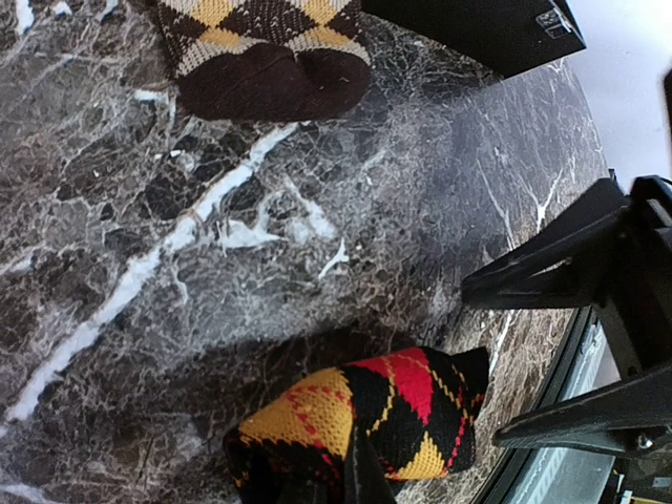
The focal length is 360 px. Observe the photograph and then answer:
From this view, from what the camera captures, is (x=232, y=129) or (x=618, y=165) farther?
(x=618, y=165)

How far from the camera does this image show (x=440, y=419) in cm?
9.9

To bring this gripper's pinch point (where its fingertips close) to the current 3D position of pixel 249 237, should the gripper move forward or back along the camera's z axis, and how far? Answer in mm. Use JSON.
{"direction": "forward", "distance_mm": 21}

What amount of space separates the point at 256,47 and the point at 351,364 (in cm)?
10.6

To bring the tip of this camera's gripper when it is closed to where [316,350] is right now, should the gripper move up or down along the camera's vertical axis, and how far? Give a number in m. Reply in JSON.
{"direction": "up", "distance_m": 0.020}

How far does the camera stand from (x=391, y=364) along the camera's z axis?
107mm

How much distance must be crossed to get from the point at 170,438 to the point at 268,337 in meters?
0.046

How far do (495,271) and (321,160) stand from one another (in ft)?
0.257

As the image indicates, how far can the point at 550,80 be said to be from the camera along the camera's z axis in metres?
0.338

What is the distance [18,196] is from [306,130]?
100 millimetres

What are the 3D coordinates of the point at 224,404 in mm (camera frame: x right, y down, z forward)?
(-32, 47, 103)

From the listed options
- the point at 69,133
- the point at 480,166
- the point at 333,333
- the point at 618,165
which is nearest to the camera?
the point at 69,133

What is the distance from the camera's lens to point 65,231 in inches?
3.19

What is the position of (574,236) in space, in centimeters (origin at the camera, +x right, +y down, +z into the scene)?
(9.6, -0.6, 11.7)

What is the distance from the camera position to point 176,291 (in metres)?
0.099

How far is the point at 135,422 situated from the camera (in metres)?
0.086

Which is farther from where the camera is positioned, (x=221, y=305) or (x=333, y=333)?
(x=333, y=333)

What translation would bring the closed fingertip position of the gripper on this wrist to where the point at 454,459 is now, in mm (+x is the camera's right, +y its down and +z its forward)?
(38, 12, 6)

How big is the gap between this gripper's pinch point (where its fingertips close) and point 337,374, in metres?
0.021

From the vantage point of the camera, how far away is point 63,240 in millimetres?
80

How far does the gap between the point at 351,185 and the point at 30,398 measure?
0.132 meters

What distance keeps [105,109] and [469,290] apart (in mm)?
143

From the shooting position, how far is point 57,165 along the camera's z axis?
0.263 feet

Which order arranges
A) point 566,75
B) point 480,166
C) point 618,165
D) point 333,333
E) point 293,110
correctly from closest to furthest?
point 293,110 < point 333,333 < point 480,166 < point 566,75 < point 618,165

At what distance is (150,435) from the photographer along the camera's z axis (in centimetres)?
8.8

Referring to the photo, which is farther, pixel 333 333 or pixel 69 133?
pixel 333 333

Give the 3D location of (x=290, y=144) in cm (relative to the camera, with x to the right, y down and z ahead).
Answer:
(-1.3, -3.9, 12.6)
